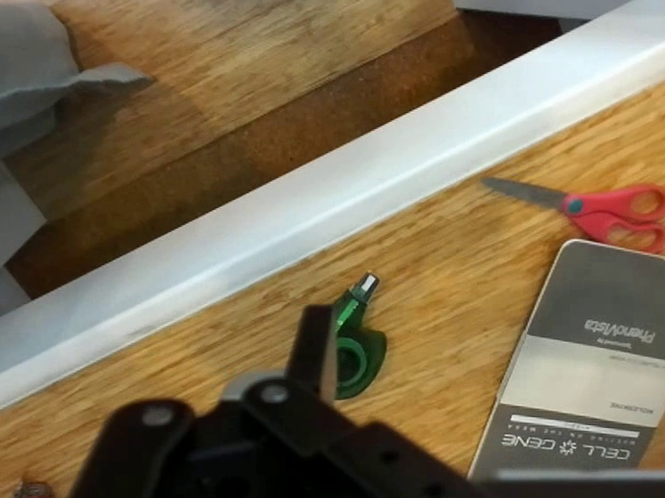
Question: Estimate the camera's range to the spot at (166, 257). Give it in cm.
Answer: Roughly 47.1 cm.

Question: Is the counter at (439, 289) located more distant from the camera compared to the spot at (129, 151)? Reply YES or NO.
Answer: NO.

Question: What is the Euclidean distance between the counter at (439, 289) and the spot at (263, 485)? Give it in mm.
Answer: Roughly 302 mm.

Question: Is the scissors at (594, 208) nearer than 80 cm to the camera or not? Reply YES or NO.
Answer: YES.

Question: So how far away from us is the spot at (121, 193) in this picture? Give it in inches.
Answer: Roughly 44.7 in.

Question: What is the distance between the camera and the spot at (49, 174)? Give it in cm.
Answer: Roughly 111.8 cm.

